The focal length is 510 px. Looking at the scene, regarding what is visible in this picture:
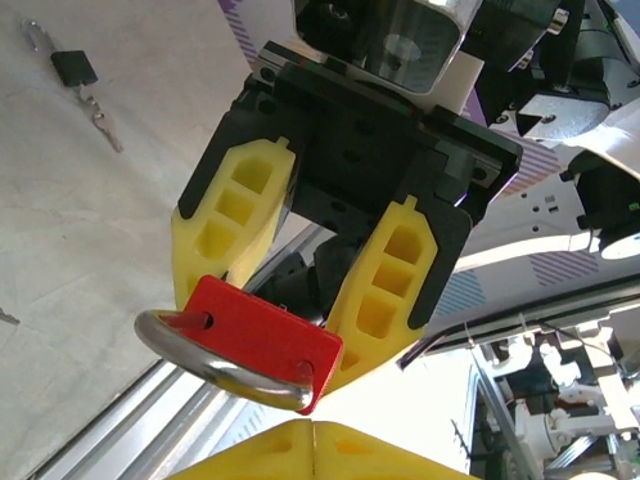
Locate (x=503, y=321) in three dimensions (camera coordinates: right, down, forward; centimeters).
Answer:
(29.5, 13.1, 81.3)

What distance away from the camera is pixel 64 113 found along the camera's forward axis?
428 millimetres

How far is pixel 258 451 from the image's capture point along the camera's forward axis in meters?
0.08

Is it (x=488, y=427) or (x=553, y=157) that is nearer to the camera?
(x=553, y=157)

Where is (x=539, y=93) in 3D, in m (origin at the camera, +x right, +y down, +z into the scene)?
(0.100, -0.067, 0.234)

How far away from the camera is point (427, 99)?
0.555 ft

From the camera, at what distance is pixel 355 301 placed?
0.490 feet

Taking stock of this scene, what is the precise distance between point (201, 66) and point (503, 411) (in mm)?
1113

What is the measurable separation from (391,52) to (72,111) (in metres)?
0.39

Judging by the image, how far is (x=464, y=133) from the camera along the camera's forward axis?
172 millimetres

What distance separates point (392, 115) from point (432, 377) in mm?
890

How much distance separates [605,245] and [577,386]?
3.109ft

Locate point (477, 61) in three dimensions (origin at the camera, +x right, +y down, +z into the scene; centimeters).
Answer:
(4.5, -5.1, 14.7)

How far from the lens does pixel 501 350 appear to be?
125.5cm

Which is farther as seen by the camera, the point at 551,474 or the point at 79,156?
the point at 551,474

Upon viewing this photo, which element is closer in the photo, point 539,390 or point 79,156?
point 79,156

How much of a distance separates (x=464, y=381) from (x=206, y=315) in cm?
113.4

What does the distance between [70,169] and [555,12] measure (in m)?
0.39

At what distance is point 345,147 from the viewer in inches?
7.01

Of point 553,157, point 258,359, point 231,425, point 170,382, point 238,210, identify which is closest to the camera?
point 258,359

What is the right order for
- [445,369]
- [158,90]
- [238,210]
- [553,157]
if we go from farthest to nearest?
[445,369]
[553,157]
[158,90]
[238,210]

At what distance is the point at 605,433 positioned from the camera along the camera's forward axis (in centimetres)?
122.8

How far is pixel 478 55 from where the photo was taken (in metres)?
0.13
